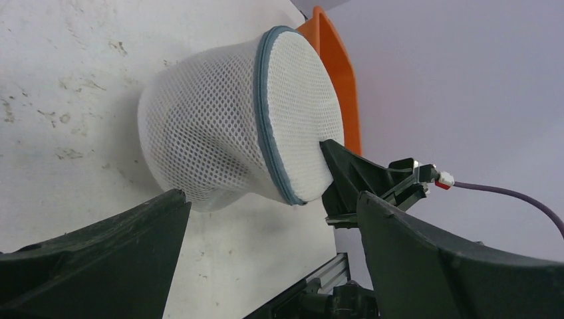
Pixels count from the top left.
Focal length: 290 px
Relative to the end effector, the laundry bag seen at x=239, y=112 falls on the left.
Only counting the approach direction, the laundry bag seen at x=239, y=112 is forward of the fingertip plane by 8.0 centimeters.
